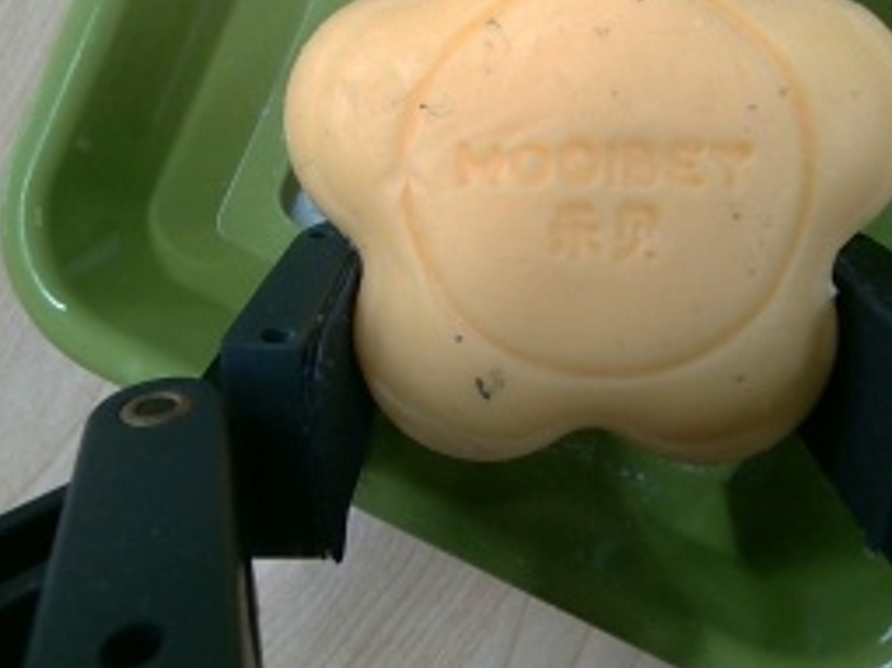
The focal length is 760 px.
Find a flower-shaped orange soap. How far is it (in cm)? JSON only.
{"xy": [599, 124], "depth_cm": 6.1}
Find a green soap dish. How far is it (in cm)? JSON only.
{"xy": [708, 561], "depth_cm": 10.1}
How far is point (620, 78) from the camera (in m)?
0.061
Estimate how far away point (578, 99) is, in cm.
6.1
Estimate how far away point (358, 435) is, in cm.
8.3
